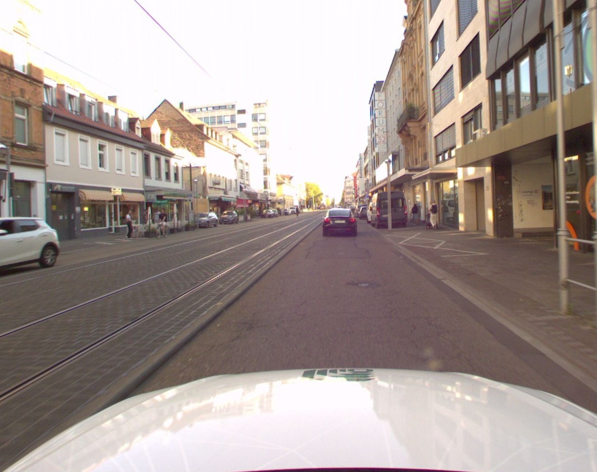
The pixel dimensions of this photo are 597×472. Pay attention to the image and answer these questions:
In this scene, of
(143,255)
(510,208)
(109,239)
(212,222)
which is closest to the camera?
(143,255)

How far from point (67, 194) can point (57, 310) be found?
24.1 meters

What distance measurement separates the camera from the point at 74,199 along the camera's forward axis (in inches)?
1120

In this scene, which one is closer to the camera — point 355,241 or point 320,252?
point 320,252

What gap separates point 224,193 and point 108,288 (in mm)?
55077

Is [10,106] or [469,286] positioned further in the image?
[10,106]

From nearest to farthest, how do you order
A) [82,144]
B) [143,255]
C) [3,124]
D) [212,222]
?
[143,255] → [3,124] → [82,144] → [212,222]

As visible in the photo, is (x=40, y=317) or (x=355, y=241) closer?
(x=40, y=317)

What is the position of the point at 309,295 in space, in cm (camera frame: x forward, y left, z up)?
(754, -22, -99)

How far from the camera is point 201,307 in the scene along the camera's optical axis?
6.68 metres

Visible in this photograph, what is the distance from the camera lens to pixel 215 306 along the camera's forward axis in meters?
6.64

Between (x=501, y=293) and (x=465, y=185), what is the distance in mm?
16318

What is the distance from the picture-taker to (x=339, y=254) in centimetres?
1353

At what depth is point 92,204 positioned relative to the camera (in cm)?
3379

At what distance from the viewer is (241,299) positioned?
7.49m

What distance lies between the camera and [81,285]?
9.15m

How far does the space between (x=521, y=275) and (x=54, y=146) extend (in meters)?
26.9

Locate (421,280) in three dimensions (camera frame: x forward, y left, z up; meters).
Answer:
(8.58, -2.48, -0.86)

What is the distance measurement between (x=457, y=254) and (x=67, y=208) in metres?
25.2

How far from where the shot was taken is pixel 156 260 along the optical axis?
1323cm

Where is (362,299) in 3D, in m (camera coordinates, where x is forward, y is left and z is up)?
(6.96, -1.05, -1.00)

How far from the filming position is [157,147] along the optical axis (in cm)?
4082

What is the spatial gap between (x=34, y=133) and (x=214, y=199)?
3377 cm
